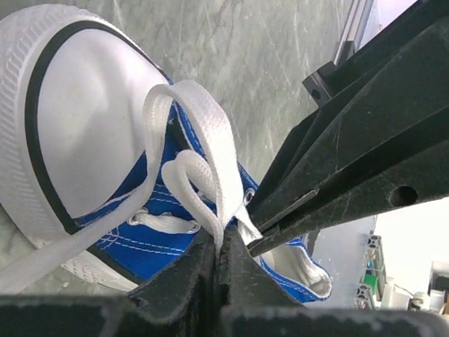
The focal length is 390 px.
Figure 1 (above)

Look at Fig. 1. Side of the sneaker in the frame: left.
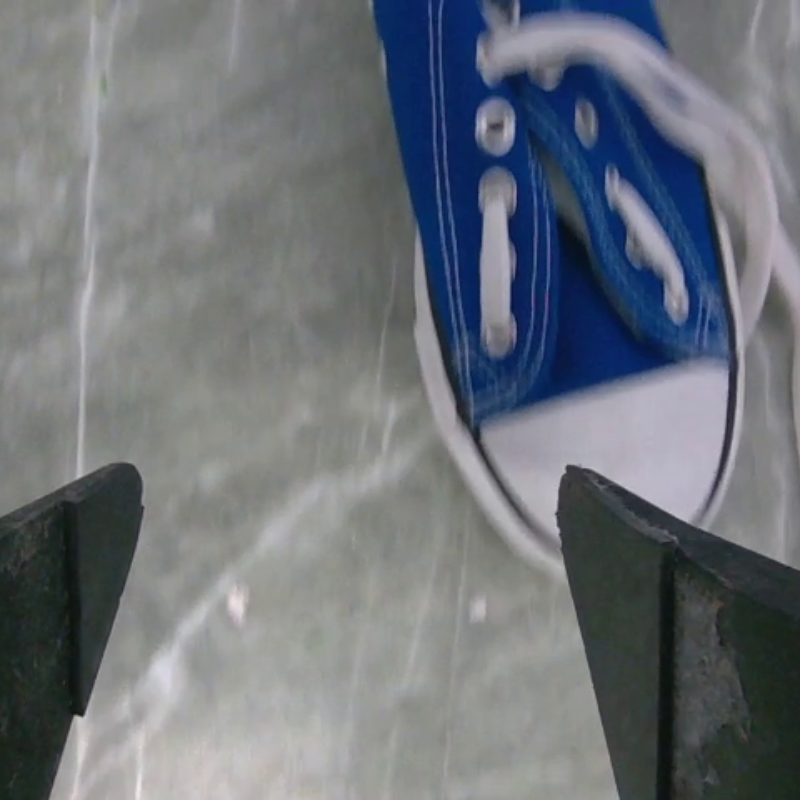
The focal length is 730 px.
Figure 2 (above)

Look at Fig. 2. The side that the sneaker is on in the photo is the right.
